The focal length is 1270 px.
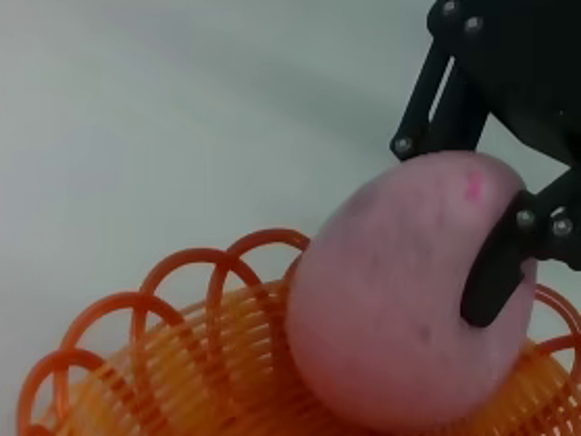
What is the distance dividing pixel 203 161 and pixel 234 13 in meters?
0.18

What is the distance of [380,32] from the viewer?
658 mm

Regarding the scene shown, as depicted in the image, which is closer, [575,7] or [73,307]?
[575,7]

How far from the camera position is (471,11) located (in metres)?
0.28

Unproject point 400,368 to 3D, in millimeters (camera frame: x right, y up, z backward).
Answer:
(24, -33, -277)

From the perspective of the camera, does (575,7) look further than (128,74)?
No

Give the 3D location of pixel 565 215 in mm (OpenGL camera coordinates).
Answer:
(57, 0, -260)

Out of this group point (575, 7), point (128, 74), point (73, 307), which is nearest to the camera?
point (575, 7)

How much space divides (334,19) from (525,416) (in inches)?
14.71

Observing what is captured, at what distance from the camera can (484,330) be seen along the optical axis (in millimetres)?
279

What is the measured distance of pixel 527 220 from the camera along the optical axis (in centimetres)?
26.3

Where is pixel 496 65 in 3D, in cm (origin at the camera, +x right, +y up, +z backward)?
(4.5, 3.3, -27.8)

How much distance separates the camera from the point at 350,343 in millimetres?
279

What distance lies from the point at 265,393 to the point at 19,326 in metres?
0.07

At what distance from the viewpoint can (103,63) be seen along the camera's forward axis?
1.725ft

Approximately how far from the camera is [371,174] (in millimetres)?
491

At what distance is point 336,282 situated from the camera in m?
0.28

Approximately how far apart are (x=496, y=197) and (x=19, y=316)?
142 mm

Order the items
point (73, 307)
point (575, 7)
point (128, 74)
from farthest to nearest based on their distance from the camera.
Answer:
point (128, 74) → point (73, 307) → point (575, 7)

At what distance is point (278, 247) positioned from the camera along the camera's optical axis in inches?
16.32

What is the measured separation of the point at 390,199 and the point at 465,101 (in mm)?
34

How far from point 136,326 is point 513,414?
9.9cm
